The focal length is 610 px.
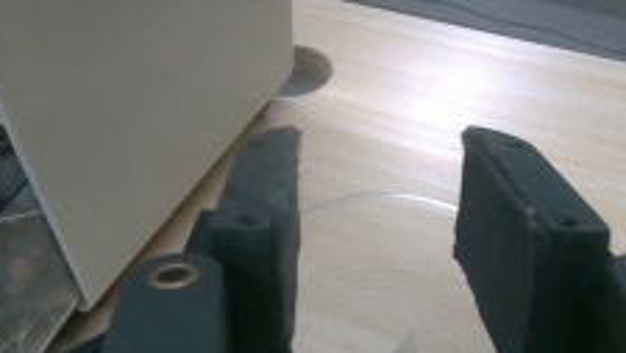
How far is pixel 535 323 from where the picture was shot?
0.077 metres

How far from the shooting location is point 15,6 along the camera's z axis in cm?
14.0

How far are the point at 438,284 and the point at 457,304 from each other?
1.1 cm

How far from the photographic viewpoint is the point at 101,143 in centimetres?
18.6

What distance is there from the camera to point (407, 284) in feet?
0.798

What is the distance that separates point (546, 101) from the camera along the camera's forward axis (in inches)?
12.66

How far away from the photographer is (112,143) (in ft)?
0.627

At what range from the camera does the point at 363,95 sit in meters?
0.326

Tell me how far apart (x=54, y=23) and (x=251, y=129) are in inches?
6.25

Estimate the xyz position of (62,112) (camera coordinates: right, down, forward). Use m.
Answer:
(-0.069, -0.018, 0.167)

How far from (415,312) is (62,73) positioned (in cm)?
15.1

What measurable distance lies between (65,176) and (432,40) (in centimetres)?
25.1

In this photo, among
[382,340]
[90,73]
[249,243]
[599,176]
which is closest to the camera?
[249,243]

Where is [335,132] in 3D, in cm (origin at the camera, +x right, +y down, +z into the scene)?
(1.1, -2.3, 30.6)

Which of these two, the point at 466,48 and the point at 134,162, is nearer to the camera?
the point at 134,162

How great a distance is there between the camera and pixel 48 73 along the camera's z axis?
0.157 metres

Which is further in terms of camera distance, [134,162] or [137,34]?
[134,162]

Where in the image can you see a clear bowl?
(340, 218)
